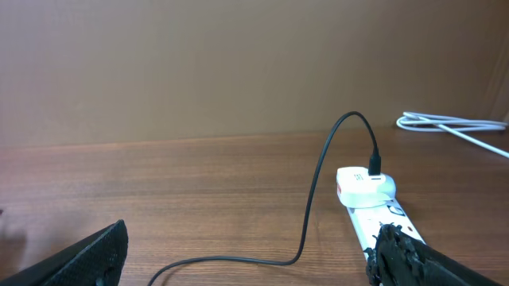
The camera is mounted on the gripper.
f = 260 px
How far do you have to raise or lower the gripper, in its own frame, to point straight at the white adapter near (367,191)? down: 4.7 inches
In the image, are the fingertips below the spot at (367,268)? no
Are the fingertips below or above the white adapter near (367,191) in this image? below
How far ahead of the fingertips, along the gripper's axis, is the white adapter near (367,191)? approximately 7.8 inches
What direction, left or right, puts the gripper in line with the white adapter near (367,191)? right
